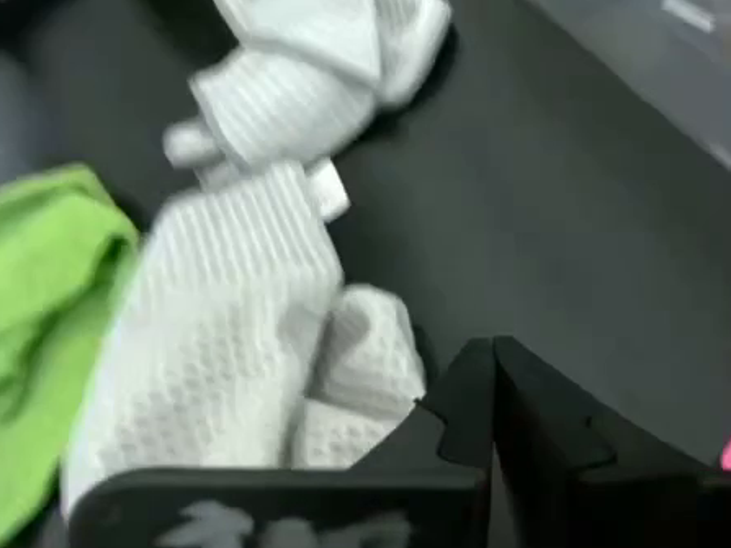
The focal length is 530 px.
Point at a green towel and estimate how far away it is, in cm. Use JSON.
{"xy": [22, 249], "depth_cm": 31.0}
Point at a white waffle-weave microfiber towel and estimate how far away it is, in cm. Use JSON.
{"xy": [259, 373], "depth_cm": 21.6}
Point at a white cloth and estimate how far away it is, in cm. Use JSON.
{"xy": [339, 30], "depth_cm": 30.3}
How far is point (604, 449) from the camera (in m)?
0.061
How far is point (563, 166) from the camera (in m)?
0.273
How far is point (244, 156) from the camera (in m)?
0.297
